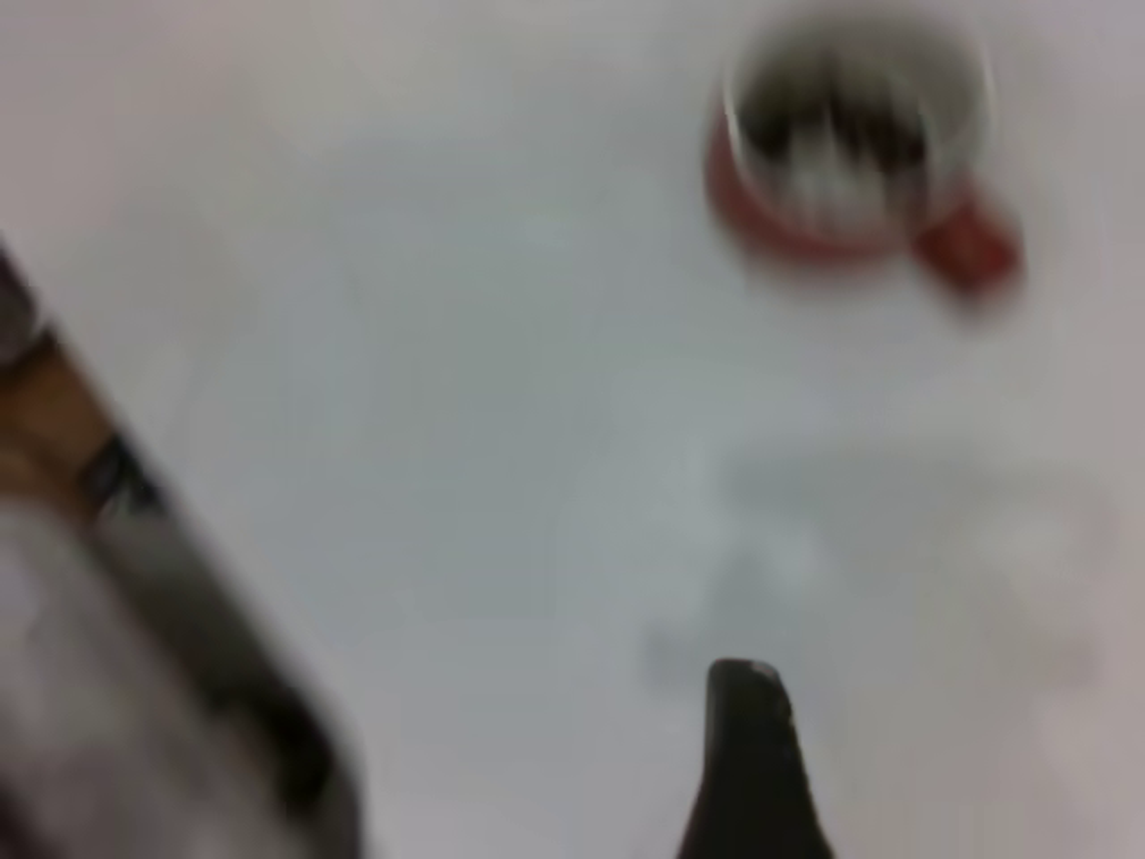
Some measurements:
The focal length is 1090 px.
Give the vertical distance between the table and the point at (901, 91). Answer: 39 millimetres
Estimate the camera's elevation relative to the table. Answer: 422 millimetres
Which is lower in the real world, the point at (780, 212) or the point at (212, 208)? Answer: The point at (212, 208)
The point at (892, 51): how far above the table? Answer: 45 millimetres
